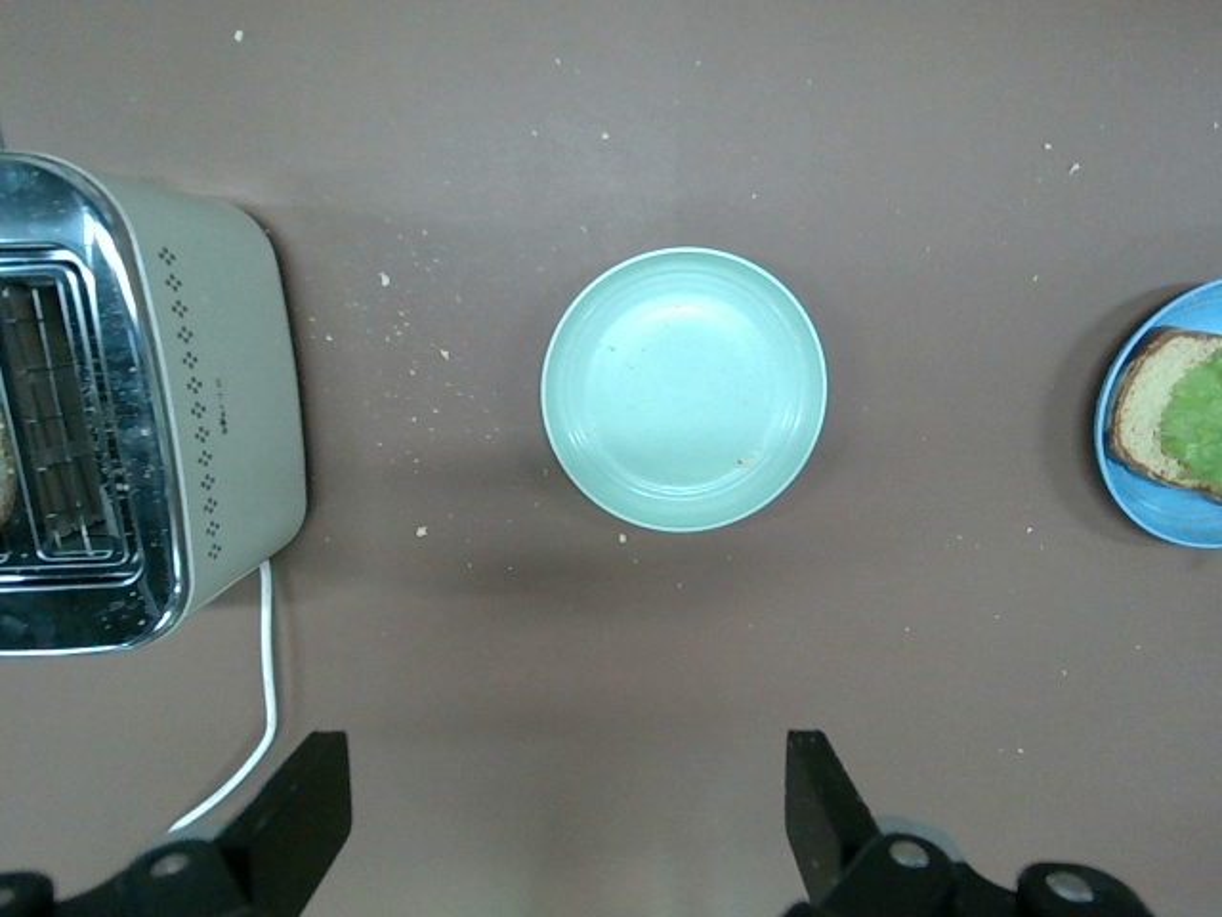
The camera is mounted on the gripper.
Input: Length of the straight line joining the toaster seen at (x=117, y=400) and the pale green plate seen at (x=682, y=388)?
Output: 339 millimeters
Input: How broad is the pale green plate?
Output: 199 millimeters
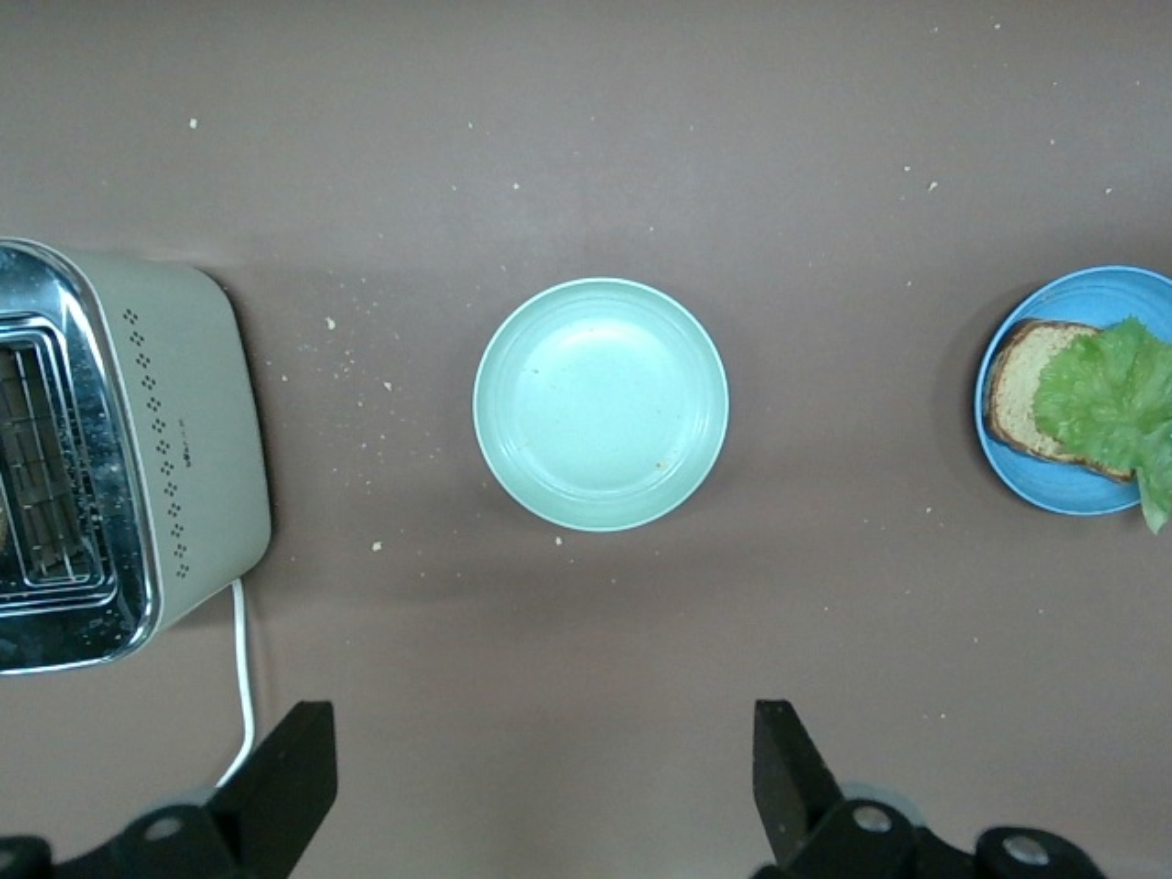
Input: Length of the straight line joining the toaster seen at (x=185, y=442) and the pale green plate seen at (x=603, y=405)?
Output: 295 millimeters
